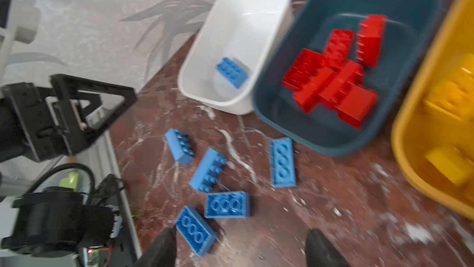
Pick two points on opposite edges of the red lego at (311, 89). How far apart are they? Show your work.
Actual span ≈ 6.8 cm
Opposite edges: (298, 106), (330, 68)
Span in the image = √((330 - 298)² + (106 - 68)²) = 50 px
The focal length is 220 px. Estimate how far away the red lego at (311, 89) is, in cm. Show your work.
Depth = focal length · actual span / span in the image = 220 · 6.8 / 50 = 29.9 cm
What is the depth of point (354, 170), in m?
0.277
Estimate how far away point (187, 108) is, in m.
0.457
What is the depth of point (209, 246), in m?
0.314
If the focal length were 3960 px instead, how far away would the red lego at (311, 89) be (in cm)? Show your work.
Depth = focal length · actual span / span in the image = 3960 · 6.8 / 50 = 538.6 cm
